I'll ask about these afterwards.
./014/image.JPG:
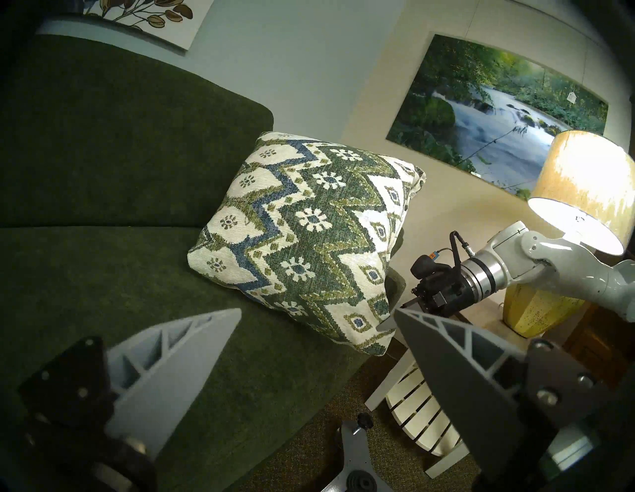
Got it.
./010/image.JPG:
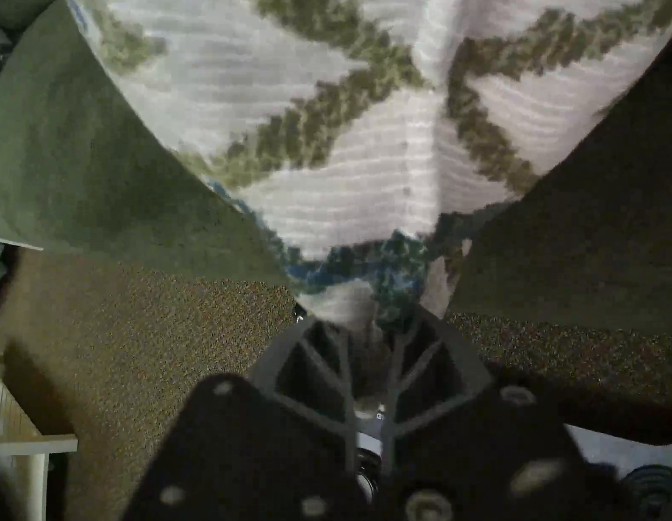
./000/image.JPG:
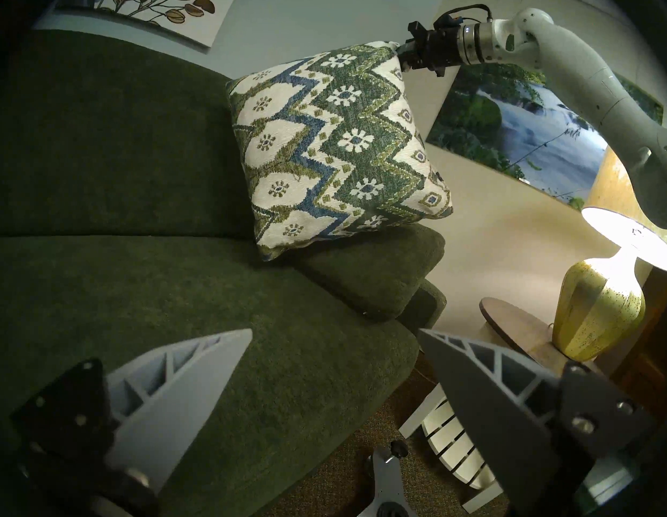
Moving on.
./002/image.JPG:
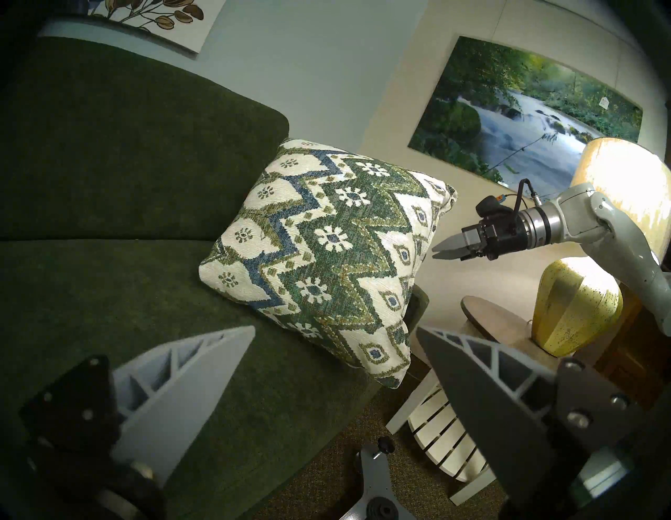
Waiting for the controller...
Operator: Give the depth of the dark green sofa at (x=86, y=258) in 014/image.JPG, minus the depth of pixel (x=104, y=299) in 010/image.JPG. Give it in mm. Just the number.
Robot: -1032
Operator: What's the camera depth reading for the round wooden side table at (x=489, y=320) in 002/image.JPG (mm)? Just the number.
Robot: 854
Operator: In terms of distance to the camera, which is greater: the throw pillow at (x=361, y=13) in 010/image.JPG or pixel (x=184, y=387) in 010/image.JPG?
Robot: pixel (x=184, y=387) in 010/image.JPG
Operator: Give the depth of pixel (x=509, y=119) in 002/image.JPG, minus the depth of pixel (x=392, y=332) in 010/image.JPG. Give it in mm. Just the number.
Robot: 1128
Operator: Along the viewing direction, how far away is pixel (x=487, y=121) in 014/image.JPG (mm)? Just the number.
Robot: 1220
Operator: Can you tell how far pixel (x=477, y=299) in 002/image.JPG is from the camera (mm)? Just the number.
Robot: 1056
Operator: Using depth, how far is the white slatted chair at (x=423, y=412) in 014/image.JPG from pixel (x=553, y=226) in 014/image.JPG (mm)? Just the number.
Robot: 1152
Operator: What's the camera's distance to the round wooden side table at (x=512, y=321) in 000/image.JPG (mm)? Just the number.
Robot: 843
